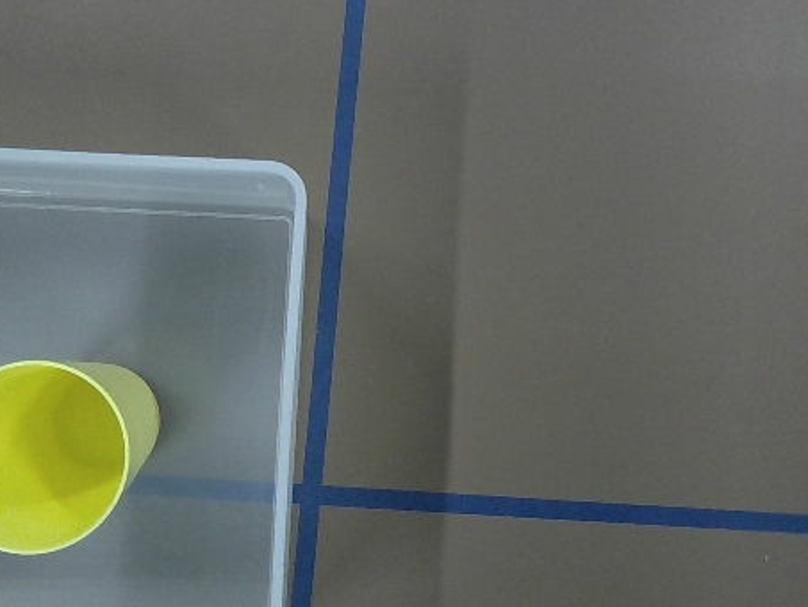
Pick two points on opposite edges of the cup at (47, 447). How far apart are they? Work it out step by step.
Actual size ~ 8.6 cm
Edge pixels: (47, 361), (47, 552)
Size in the image = 552 - 361 = 191 px
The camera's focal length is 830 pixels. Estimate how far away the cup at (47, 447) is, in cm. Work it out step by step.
Distance from the camera = focal length * actual size / size in the image = 830 * 8.6 / 191 = 37.4 cm
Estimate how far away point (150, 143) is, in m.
0.43
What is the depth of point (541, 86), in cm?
44.5
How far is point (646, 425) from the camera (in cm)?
43.7
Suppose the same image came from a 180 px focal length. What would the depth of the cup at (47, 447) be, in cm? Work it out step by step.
Distance from the camera = focal length * actual size / size in the image = 180 * 8.6 / 191 = 8.1 cm
